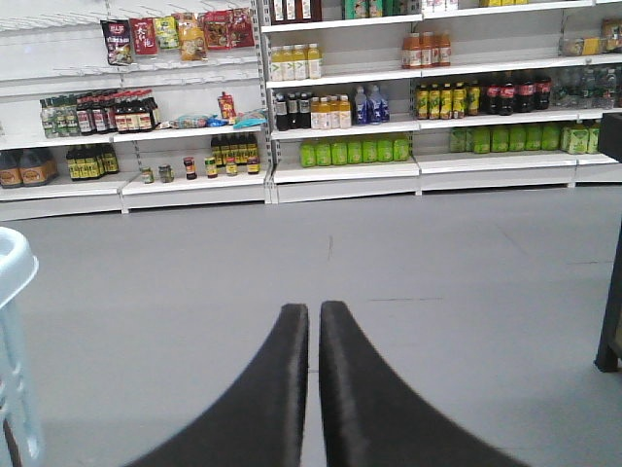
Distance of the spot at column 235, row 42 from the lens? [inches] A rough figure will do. 117 inches.
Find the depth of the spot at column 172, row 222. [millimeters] I'd estimate 2839 millimeters.
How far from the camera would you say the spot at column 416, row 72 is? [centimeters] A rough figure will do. Close to 273 centimeters.
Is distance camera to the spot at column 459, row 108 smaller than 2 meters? No
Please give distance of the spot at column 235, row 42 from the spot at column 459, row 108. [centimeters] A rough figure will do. Approximately 141 centimeters.
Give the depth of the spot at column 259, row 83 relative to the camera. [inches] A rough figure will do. Depth: 121 inches.
